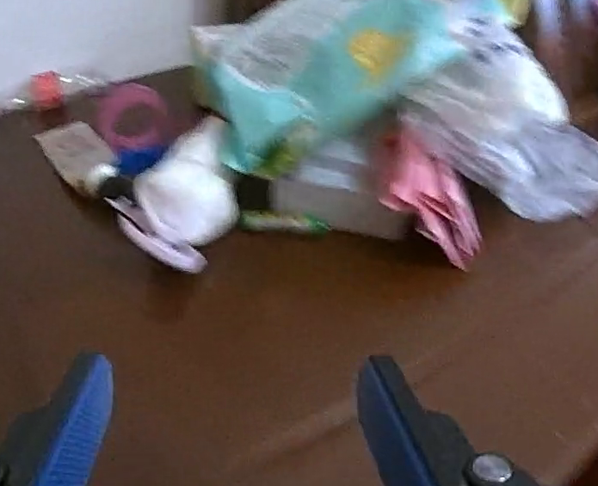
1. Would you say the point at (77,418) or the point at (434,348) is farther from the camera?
the point at (434,348)
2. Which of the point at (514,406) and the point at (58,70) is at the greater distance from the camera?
the point at (58,70)
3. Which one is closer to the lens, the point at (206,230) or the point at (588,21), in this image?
the point at (206,230)
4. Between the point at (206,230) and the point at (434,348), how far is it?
~0.124 meters
